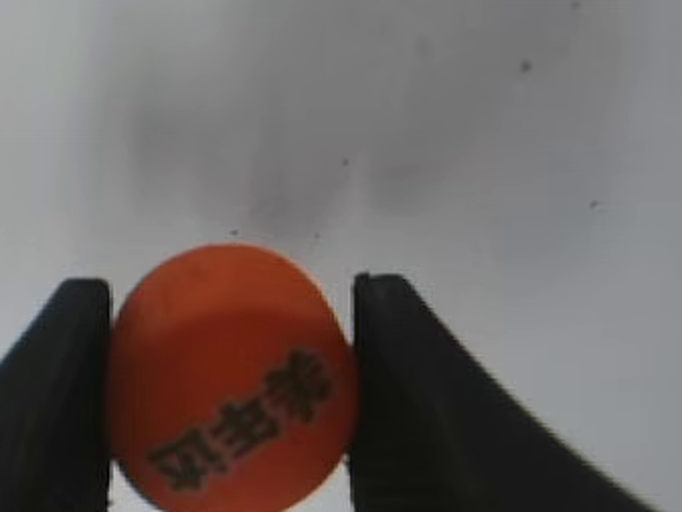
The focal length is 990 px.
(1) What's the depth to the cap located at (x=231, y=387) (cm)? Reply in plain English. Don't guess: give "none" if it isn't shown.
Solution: I'd estimate 10.7 cm.
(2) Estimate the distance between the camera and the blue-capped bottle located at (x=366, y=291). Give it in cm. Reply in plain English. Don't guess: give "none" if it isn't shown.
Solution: none
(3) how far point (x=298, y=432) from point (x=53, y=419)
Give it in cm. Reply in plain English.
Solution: My estimate is 3.1 cm.
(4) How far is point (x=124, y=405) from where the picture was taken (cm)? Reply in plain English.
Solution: Around 10.8 cm.
